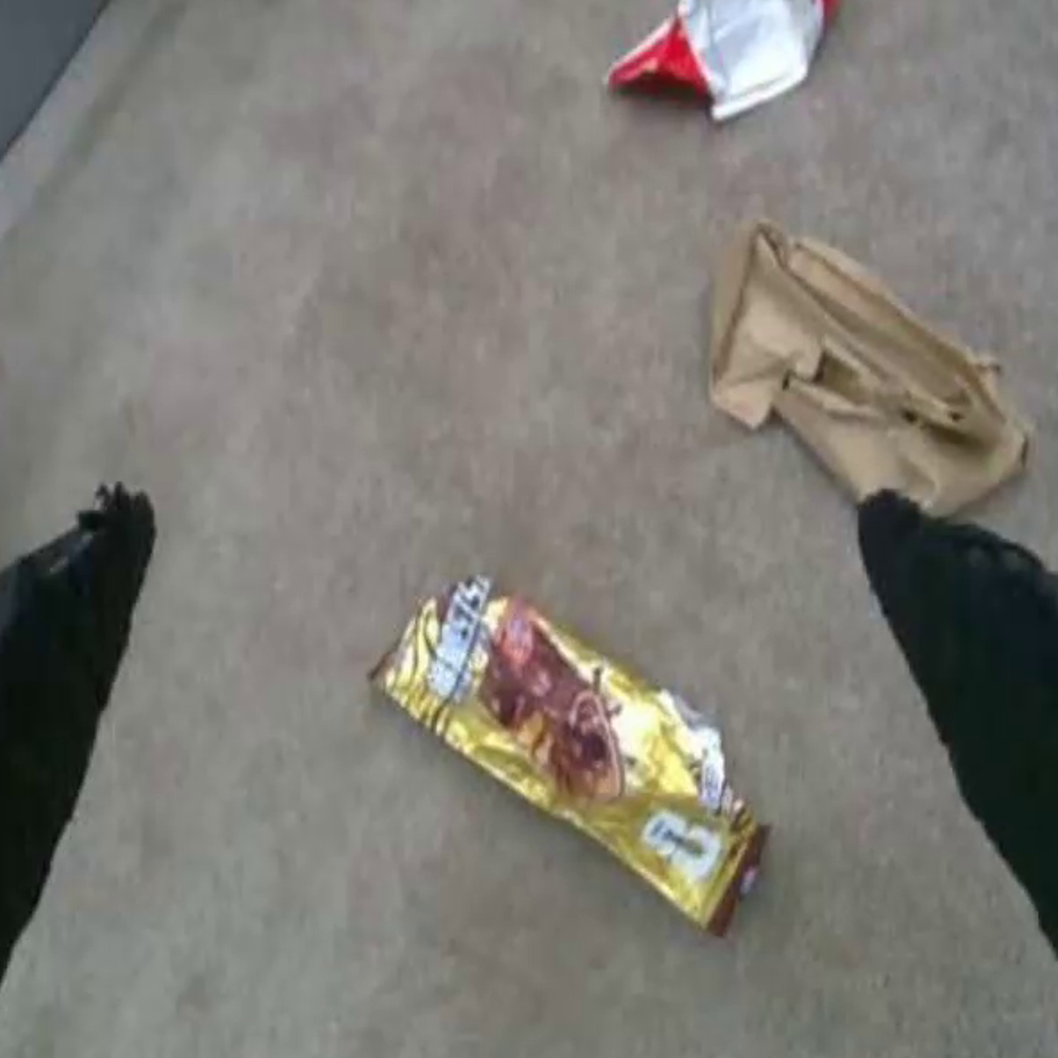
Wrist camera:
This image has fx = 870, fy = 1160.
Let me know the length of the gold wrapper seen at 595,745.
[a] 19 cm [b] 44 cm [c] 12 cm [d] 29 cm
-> [a] 19 cm
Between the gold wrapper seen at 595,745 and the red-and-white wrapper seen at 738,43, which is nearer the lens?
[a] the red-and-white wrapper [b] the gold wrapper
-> [b] the gold wrapper
